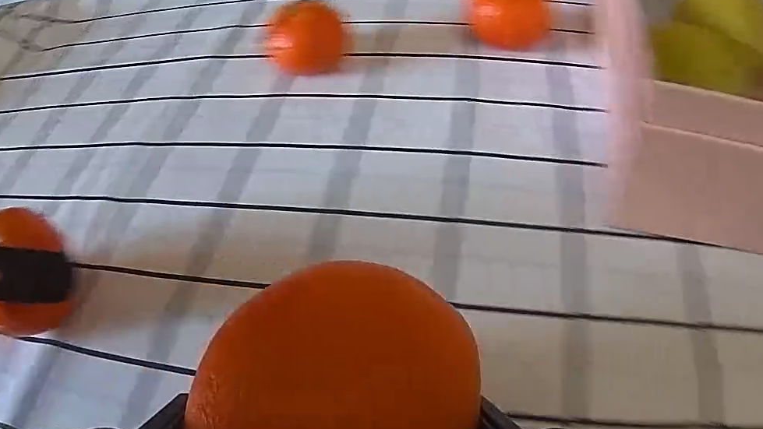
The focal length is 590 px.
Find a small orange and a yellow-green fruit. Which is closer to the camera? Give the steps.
Small orange: at (336, 394), depth ≈ 10.0 cm
Yellow-green fruit: at (734, 11), depth ≈ 19.9 cm
Comparison: 10.0 < 19.9
Closer to the camera: small orange
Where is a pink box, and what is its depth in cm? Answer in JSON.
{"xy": [739, 172], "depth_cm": 16.3}
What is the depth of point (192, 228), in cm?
24.1
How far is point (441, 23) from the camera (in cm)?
31.4
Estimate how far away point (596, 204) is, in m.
0.21
